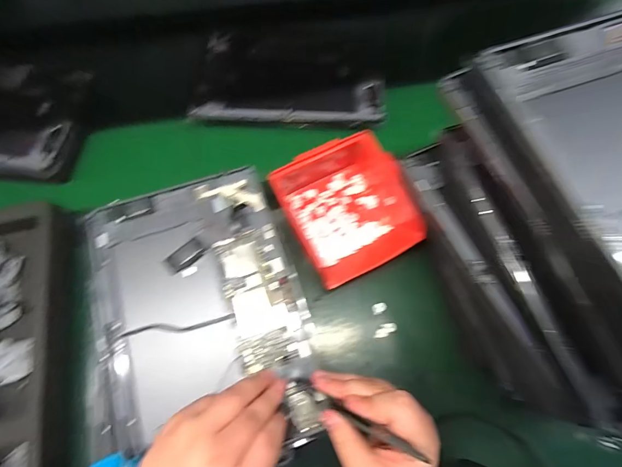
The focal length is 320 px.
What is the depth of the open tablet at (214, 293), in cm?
29.5
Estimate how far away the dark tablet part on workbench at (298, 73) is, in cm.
45.5
